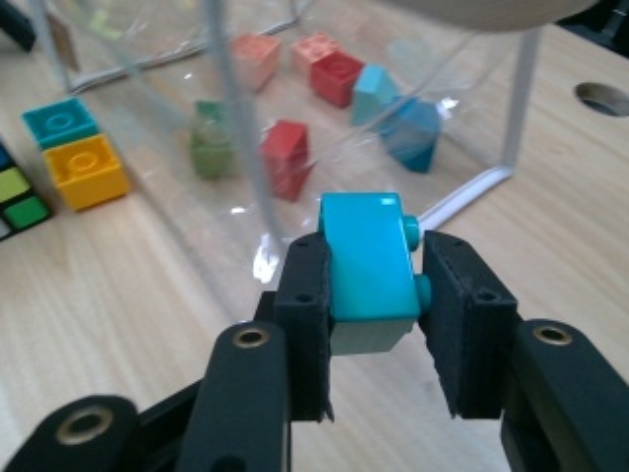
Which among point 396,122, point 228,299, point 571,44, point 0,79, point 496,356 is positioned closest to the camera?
point 496,356

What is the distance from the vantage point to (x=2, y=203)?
0.21m

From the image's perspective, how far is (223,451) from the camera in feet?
0.16

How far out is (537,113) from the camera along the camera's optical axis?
1.049ft

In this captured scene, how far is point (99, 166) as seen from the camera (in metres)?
0.24

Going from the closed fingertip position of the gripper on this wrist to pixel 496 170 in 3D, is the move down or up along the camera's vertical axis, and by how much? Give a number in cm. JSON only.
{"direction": "up", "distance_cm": 4.9}

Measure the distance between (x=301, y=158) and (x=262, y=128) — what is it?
0.06 m

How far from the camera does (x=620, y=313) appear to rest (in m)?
0.21

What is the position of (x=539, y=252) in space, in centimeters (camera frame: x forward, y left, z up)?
(23.3, -12.7, -0.9)

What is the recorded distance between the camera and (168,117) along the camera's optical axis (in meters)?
0.30

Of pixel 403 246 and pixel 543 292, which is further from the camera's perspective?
pixel 543 292

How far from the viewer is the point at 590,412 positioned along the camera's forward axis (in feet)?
0.17

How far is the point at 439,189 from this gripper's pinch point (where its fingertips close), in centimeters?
16.6

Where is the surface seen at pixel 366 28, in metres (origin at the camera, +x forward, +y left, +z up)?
(0.391, -0.049, 0.192)

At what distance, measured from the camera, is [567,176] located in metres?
0.28

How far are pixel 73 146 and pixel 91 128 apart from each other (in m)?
0.02

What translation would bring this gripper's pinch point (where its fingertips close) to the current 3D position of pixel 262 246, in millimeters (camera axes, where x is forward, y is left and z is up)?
(117, 43, 1)

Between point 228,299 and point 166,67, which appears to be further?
point 166,67

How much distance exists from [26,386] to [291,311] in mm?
165

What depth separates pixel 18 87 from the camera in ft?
1.03

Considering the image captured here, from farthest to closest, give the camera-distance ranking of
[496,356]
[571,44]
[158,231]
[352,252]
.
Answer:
[571,44], [158,231], [352,252], [496,356]

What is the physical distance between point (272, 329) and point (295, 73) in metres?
0.30

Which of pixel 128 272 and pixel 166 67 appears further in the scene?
pixel 166 67

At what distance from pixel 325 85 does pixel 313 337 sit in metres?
0.26

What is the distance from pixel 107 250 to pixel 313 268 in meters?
0.18

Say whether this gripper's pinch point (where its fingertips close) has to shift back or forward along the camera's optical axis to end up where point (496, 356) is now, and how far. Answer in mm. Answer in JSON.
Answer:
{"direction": "back", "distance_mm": 39}

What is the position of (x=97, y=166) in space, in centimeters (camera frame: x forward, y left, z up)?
(24.0, 11.8, 3.8)
